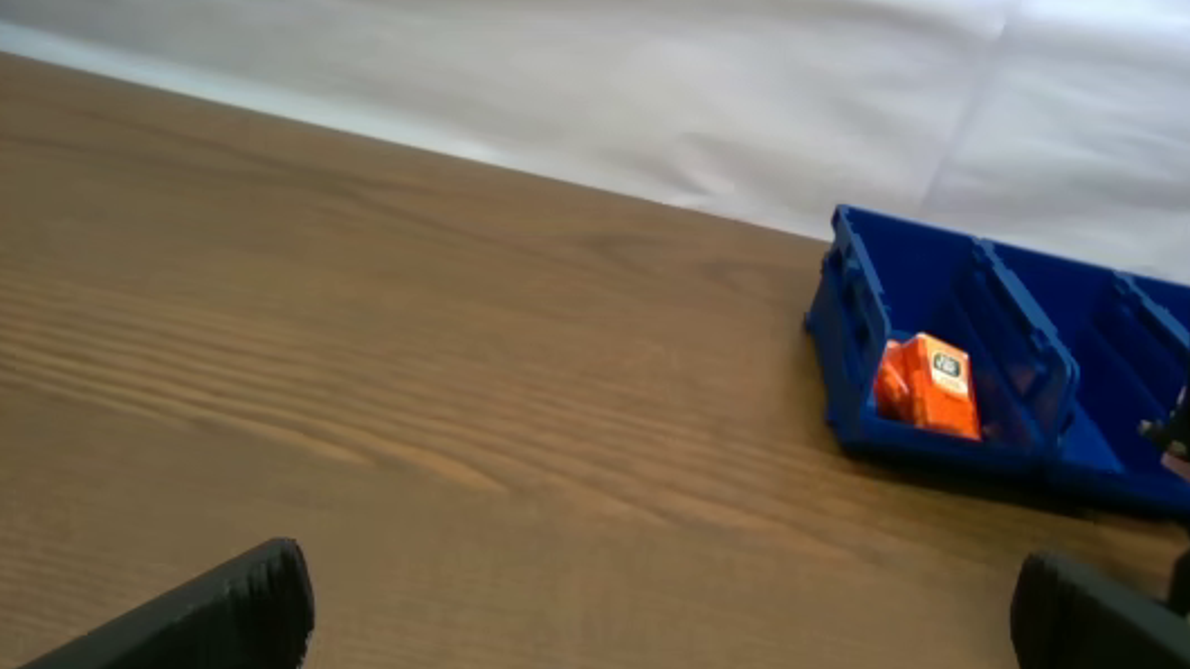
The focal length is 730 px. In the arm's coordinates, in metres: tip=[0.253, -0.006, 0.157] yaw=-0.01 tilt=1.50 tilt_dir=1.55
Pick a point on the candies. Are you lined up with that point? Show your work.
Candies: pixel (930, 387)
Spot straight below the gripper: below the image
Error right in the image ~ 0.162 m
Error up in the image ~ 0.258 m
Image right, in the arm's axes = (cos(yaw), sin(yaw)) = (cos(-0.01), sin(-0.01)) = (1.000, -0.010)
Image up, in the arm's axes = (-sin(yaw), cos(yaw)) = (0.010, 1.000)
Move = error right * image right + error up * image up = 0.162 * (1.000, -0.010) + 0.258 * (0.010, 1.000) = (0.165, 0.256) m
Target = tip + move = (0.253, -0.006) + (0.165, 0.256) = (0.418, 0.250) m
Length of the move = sqrt(0.165**2 + 0.256**2) = 0.305 m
Lined up (within 0.02 m)? 0.305 >= 0.02, so no
